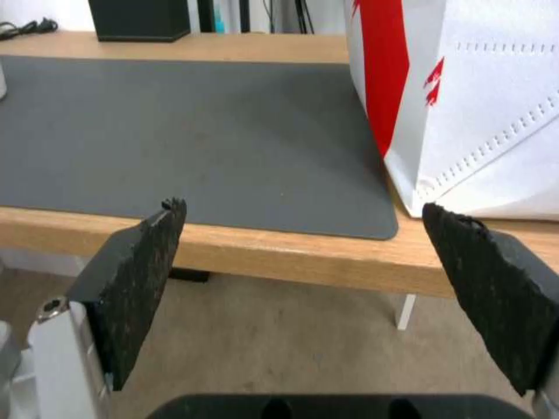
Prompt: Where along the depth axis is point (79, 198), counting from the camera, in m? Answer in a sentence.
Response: The depth of point (79, 198) is 0.28 m.

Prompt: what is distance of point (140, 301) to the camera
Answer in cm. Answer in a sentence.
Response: Point (140, 301) is at a depth of 9 cm.

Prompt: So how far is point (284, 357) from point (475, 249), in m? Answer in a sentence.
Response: Between point (284, 357) and point (475, 249), the distance is 1.04 m.

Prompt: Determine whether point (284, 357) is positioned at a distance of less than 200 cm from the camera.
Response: yep

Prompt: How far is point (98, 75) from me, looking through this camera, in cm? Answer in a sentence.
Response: The z-distance from the camera to point (98, 75) is 52 cm.

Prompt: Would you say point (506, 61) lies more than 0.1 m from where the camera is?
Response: yep

